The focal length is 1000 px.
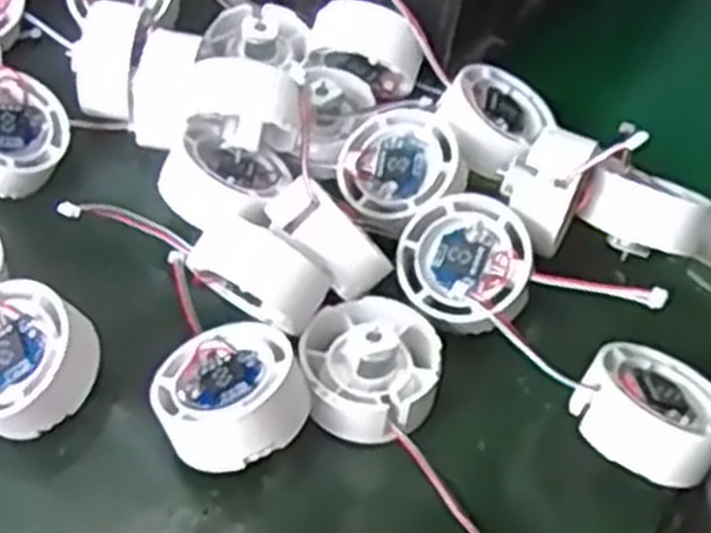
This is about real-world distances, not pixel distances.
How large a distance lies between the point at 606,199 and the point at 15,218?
0.850 feet

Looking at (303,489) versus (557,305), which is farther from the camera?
(557,305)

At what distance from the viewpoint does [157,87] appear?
0.445m

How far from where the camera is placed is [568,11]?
624 millimetres

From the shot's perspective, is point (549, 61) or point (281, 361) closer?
point (281, 361)

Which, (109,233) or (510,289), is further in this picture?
(109,233)

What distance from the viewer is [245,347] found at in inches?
14.79

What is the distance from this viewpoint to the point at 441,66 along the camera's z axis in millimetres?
479

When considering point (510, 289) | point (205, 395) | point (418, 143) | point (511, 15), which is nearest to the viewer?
point (205, 395)

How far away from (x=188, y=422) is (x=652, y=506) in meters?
0.176

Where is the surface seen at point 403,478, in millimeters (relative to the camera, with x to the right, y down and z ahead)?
(18, 80, 381)

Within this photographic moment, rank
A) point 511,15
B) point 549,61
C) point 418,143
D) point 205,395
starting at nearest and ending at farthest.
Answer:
1. point 205,395
2. point 418,143
3. point 511,15
4. point 549,61

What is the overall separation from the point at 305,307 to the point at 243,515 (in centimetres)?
8.3

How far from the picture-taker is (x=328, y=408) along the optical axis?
0.376 metres

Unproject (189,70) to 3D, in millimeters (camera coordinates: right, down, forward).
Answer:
(-74, -87, 442)

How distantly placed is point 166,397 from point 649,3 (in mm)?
556

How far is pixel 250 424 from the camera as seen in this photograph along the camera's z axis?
1.139 ft

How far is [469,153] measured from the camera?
0.462m

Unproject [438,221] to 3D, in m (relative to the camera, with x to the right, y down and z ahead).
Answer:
(0.035, -0.019, 0.422)

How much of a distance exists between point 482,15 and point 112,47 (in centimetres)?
18.5

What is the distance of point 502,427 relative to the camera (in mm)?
395

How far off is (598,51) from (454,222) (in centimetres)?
35.4

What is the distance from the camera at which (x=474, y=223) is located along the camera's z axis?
0.421m
